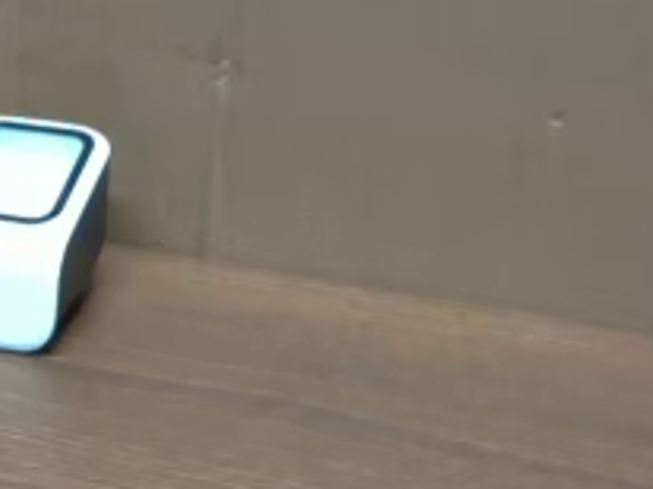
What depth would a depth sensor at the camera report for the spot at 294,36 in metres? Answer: Around 0.607 metres.
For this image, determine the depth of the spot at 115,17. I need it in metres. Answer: About 0.621 metres from the camera.
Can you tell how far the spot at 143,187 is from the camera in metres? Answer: That's 0.654 metres.
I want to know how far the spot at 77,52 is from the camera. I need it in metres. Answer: It's 0.632 metres away.
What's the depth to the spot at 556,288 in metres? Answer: Depth: 0.632 metres.
